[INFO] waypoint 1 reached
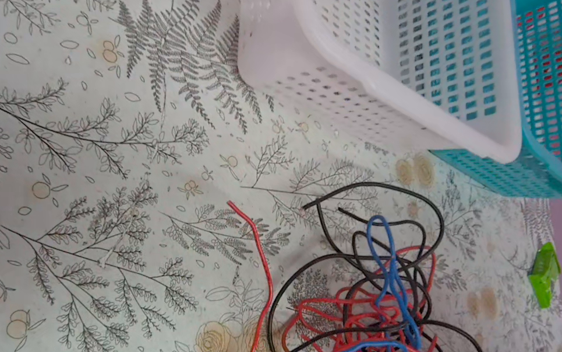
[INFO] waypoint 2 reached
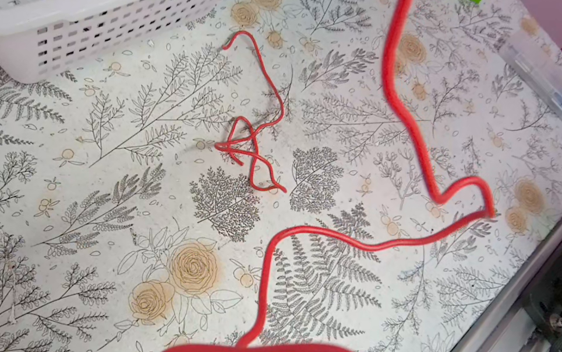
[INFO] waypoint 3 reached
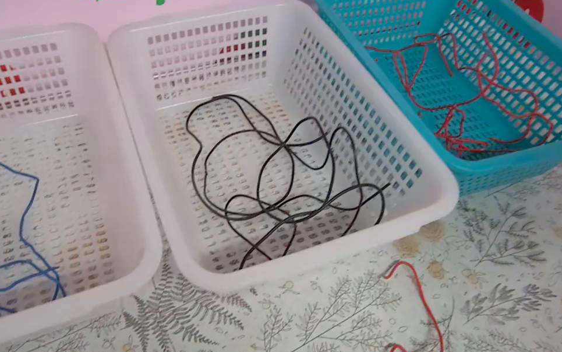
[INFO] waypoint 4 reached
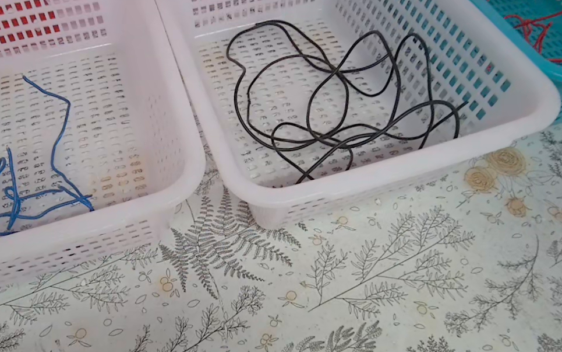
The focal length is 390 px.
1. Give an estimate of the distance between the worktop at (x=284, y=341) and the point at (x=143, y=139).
Just about 0.238 m.
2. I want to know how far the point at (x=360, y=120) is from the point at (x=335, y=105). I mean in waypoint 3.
approx 0.044 m
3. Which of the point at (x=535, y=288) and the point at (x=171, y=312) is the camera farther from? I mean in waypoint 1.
That would be the point at (x=535, y=288).
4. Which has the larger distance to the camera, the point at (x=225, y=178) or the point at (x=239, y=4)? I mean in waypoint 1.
The point at (x=239, y=4), I'd say.
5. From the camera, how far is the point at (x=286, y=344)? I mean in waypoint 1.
It's about 0.285 m away.
